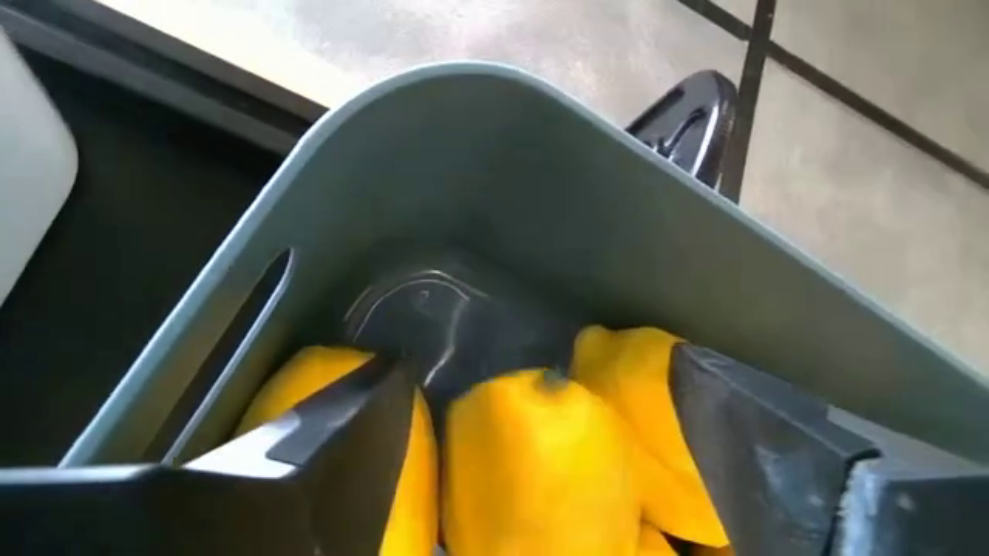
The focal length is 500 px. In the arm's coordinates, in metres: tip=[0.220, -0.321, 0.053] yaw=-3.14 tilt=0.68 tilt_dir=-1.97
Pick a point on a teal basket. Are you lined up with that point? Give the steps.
Teal basket: at (510, 169)
Where the gripper would land if lowered straight down: (535, 366)
Gap right in the picture: about -0.010 m
Gap up in the picture: about 0.045 m
Picture right, in the arm's axes = (cos(yaw), sin(yaw)) = (cos(-3.14), sin(-3.14)) = (-1.000, -0.002)
Picture up, in the arm's axes = (-sin(yaw), cos(yaw)) = (0.002, -1.000)
Move = gap right * picture right + gap up * picture up = -0.010 * (-1.000, -0.002) + 0.045 * (0.002, -1.000) = (0.010, -0.045) m
Target = tip + move = (0.220, -0.321) + (0.010, -0.045) = (0.230, -0.366) m
Length of the move = sqrt(0.010^2 + (-0.045)^2) = 0.046 m
Lined up (within 0.02 m)? 0.046 >= 0.02, so no
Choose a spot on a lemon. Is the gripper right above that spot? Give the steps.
Lemon: at (532, 473)
Where the gripper would land if lowered straight down: (535, 366)
Gap right in the picture: about -0.003 m
Gap up in the picture: about -0.023 m
Picture right, in the arm's axes = (cos(yaw), sin(yaw)) = (cos(-3.14), sin(-3.14)) = (-1.000, -0.002)
Picture up, in the arm's axes = (-sin(yaw), cos(yaw)) = (0.002, -1.000)
Move = gap right * picture right + gap up * picture up = -0.003 * (-1.000, -0.002) + (-0.023) * (0.002, -1.000) = (0.003, 0.023) m
Target = tip + move = (0.220, -0.321) + (0.003, 0.023) = (0.223, -0.298) m
Length of the move = sqrt(0.003^2 + 0.023^2) = 0.023 m
Lined up (within 0.02 m)? 0.023 >= 0.02, so no
